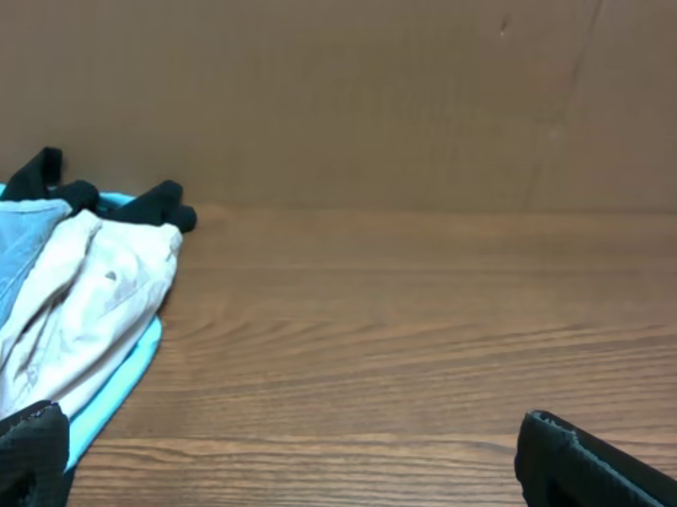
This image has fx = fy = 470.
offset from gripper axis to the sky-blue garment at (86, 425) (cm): left: 13.0, down: 14.6
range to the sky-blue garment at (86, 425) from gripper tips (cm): 24.4
